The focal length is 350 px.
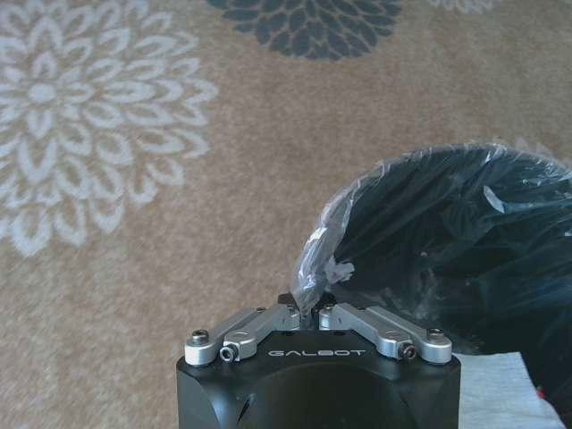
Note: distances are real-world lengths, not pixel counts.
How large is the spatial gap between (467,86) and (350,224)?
53.9 cm

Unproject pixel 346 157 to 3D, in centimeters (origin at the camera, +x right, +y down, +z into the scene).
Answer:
(8.6, -9.1, 52.0)

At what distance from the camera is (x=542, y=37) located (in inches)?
27.84

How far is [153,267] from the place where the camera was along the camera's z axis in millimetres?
415

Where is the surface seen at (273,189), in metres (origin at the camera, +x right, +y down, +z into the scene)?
(-0.019, -0.040, 0.480)

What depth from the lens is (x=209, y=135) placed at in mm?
489

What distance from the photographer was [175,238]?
0.432m

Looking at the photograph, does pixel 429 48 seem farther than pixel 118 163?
Yes

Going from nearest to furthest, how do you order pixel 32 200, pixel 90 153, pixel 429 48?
pixel 32 200, pixel 90 153, pixel 429 48

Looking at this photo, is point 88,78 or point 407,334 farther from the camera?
point 88,78

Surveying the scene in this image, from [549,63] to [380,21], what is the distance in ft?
1.150

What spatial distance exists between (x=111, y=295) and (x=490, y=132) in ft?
2.040

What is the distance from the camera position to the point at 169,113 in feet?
1.605

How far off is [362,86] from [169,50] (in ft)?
1.002

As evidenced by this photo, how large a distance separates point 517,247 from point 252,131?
1.194ft

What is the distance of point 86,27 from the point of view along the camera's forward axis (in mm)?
511

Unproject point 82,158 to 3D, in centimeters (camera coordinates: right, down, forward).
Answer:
(-26.0, -7.7, 44.4)

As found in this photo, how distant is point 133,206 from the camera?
1.429ft

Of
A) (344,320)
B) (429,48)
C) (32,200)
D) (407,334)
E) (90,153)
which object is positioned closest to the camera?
(407,334)

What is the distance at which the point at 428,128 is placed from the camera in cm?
56.9

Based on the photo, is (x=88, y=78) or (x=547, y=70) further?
(x=547, y=70)

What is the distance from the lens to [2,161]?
1.390 feet

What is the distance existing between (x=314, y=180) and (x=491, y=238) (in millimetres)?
277
